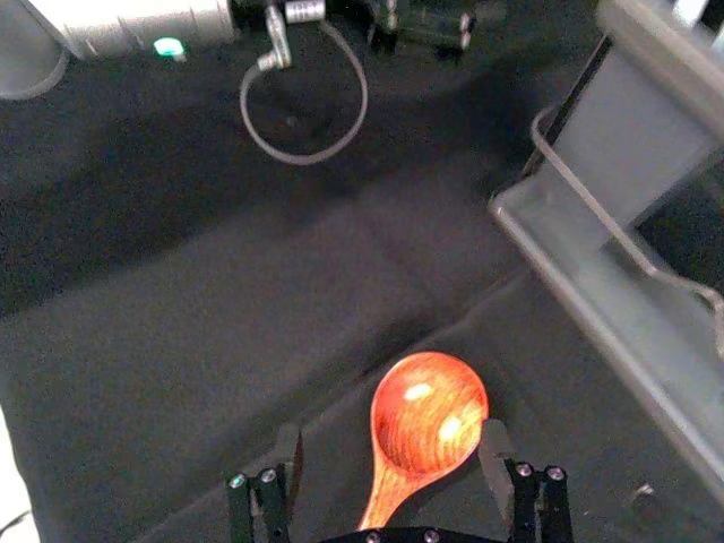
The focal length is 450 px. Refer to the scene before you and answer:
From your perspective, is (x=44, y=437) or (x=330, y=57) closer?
(x=44, y=437)

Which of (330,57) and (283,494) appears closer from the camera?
(283,494)

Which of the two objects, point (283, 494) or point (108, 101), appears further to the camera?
point (108, 101)

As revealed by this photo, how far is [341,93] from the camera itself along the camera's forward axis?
347 millimetres

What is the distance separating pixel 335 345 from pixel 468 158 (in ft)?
0.550

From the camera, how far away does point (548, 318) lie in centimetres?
28.5

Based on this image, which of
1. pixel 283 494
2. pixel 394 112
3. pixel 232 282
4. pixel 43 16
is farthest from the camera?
pixel 394 112

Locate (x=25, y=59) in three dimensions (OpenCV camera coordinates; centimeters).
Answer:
(-16.2, -10.3, 21.3)

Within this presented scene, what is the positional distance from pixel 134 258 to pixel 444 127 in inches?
9.49

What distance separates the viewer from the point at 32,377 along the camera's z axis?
0.877 ft

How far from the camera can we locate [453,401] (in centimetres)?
24.9

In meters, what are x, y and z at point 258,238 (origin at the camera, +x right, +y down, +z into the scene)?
(-0.070, -0.024, 0.305)

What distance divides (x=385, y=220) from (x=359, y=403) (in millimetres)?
124

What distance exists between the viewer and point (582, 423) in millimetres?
265

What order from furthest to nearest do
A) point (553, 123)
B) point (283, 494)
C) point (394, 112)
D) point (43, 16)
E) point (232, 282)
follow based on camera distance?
point (394, 112)
point (232, 282)
point (553, 123)
point (43, 16)
point (283, 494)

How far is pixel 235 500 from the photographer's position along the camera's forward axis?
127mm

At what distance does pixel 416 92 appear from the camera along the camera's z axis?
1.146 ft

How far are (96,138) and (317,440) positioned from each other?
272 millimetres

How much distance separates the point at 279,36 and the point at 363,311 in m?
0.167

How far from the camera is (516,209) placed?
11.89 inches

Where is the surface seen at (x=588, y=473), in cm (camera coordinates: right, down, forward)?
(13.2, 11.7, 25.7)

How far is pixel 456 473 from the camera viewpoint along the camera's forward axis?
255mm

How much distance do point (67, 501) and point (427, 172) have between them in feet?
0.989
